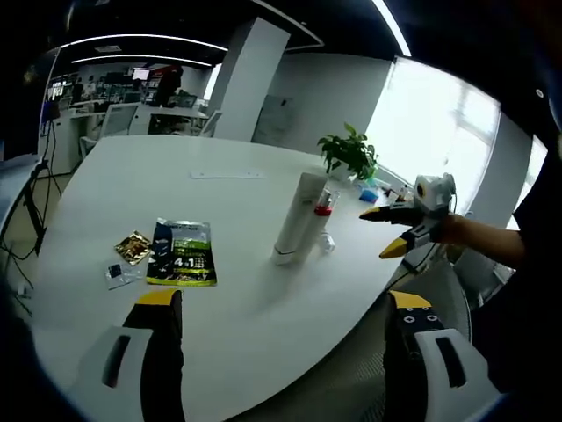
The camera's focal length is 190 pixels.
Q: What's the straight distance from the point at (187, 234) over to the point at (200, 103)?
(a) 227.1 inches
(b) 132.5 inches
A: a
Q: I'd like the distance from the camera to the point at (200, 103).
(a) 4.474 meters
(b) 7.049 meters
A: a
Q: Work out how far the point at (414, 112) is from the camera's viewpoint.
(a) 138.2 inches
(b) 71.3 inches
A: b
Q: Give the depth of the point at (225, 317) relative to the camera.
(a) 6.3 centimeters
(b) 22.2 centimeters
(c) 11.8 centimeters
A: b
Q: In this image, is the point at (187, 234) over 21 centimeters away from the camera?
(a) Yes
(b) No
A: a
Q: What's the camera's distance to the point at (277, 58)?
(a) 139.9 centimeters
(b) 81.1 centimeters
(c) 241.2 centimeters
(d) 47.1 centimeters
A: c
